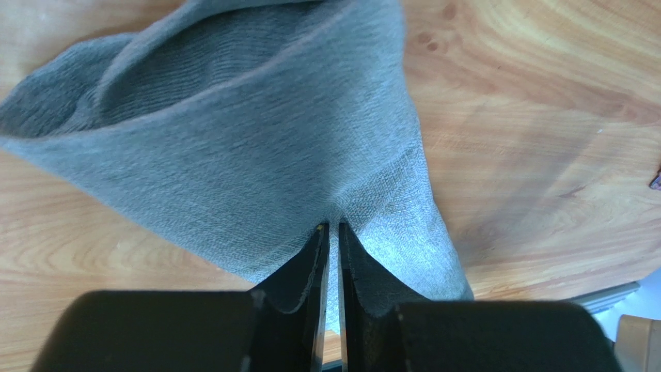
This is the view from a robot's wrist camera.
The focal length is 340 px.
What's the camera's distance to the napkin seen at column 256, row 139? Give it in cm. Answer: 11.1 centimetres
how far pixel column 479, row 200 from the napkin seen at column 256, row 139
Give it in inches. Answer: 5.6 inches
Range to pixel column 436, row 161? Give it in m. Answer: 0.158 metres
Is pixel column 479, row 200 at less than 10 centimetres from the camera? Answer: No
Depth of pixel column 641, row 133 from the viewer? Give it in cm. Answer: 21.2 centimetres
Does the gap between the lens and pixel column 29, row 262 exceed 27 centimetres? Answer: No
